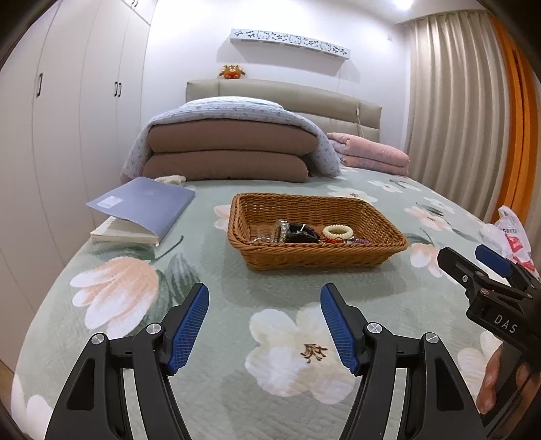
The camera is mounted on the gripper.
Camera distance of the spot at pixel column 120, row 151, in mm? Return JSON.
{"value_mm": 1321}

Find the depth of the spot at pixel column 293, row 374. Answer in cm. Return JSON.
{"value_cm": 16.9}

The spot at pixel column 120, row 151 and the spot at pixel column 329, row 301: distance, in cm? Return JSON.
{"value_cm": 186.8}

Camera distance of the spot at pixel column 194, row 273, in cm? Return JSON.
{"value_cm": 28.9}

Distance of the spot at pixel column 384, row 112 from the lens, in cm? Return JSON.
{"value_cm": 182.0}

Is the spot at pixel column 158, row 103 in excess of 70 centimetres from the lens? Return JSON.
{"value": true}

